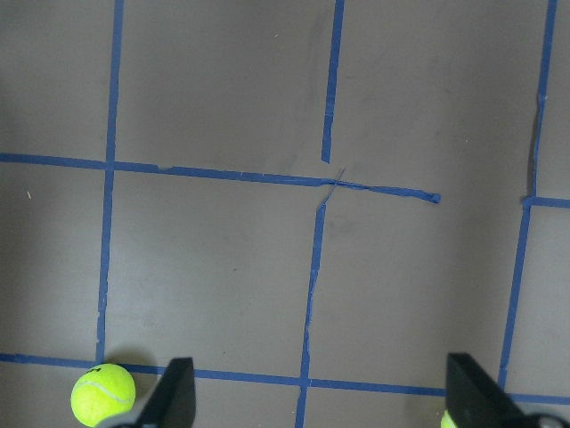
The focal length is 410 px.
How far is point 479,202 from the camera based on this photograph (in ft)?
1.56

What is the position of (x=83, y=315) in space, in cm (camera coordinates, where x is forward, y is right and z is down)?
(48.0, -23.6, 11.6)

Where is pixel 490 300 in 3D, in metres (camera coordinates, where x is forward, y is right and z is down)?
(0.483, 0.239, 0.099)

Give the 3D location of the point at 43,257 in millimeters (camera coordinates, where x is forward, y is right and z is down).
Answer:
(475, -280, 48)

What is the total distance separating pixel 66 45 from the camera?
45.6 centimetres

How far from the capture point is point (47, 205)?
1.543ft

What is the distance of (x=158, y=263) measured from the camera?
1.563ft

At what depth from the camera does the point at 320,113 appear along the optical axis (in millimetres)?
465

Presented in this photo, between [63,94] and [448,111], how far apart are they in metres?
0.43

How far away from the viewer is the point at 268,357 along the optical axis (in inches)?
19.15

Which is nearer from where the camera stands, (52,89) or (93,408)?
(93,408)

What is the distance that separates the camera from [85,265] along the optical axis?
18.73 inches

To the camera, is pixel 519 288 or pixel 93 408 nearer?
pixel 93 408

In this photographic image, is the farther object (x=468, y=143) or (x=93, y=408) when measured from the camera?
(x=468, y=143)

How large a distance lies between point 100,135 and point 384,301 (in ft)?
1.23

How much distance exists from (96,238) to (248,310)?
194 mm

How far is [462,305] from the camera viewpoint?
1.585 ft

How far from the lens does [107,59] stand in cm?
45.8

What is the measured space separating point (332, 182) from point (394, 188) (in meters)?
0.07

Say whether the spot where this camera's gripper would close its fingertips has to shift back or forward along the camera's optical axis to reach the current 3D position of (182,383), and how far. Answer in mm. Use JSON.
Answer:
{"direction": "back", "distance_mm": 31}

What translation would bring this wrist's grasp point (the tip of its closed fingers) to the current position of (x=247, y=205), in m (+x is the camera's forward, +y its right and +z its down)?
(0.312, -0.057, -0.069)

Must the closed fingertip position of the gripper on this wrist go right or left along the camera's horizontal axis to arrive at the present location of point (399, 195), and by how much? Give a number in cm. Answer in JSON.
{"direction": "right", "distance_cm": 11.7}

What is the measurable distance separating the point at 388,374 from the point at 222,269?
233 mm

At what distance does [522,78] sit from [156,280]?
0.48 m

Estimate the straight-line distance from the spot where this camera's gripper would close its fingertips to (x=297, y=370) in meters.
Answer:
0.35
